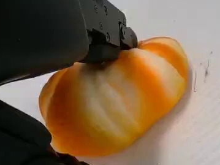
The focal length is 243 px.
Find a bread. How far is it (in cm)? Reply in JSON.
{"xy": [116, 95], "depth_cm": 14.0}
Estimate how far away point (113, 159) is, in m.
0.161
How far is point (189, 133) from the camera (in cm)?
14.4
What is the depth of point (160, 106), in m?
0.147
